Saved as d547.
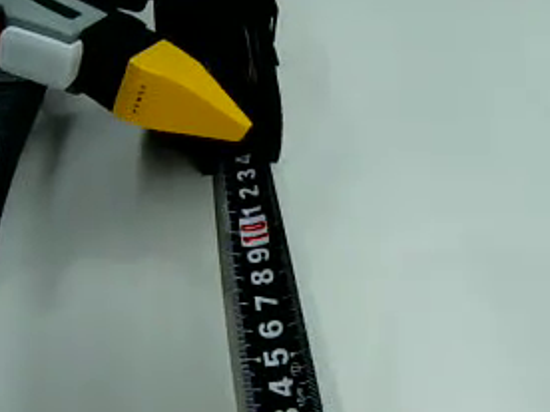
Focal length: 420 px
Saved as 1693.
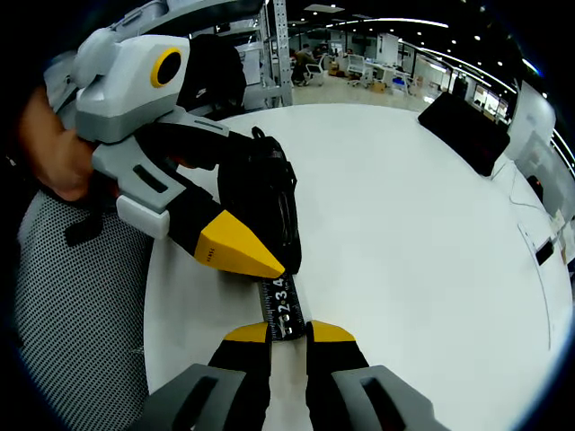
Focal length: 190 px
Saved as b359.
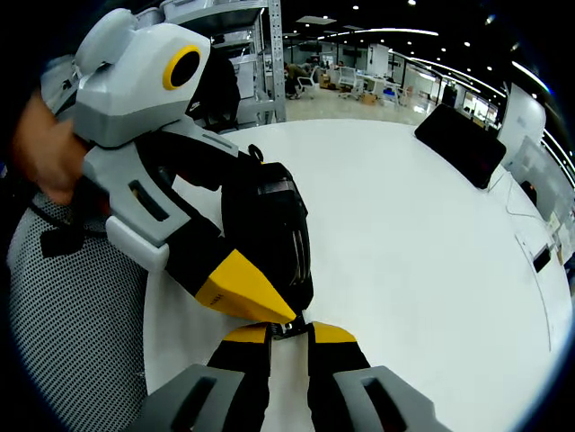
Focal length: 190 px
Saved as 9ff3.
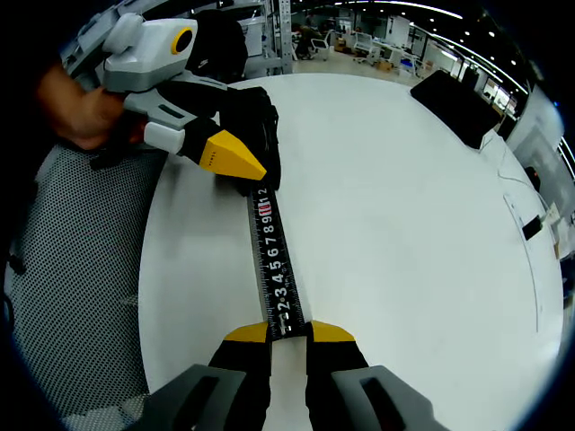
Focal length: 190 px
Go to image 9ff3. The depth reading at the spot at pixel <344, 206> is 7.0 inches.
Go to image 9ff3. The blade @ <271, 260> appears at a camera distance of 4.8 inches.
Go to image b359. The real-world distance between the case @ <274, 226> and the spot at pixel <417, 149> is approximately 15.7 inches.
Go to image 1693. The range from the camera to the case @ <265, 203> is 4.8 inches.
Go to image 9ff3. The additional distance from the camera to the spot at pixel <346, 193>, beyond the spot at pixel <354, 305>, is 1.9 inches.
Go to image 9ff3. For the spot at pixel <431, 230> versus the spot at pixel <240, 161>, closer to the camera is the spot at pixel <240, 161>.
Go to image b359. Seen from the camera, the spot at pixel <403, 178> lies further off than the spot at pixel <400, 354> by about 5.5 inches.
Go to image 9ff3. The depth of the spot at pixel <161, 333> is 4.8 inches.
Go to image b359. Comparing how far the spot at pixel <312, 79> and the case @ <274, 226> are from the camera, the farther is the spot at pixel <312, 79>.
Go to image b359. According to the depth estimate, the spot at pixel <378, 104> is 119.3 inches from the camera.
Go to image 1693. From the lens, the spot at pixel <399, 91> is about 112.4 inches away.
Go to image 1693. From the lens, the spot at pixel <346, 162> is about 9.3 inches away.
